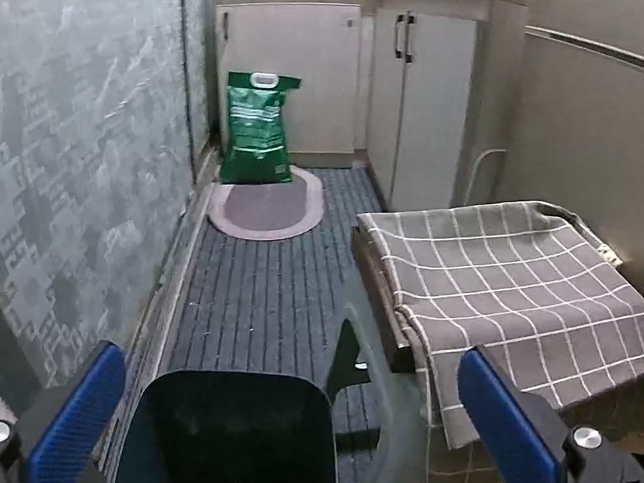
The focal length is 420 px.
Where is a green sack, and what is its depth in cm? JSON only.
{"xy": [257, 129], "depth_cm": 149.6}
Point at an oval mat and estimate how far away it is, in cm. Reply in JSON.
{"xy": [267, 211], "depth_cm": 139.4}
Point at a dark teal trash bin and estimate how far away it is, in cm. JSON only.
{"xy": [225, 458], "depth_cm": 55.7}
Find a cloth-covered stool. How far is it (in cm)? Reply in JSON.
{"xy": [516, 296], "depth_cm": 34.4}
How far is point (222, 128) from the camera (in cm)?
161.6
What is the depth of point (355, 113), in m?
1.592
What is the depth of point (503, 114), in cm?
67.9
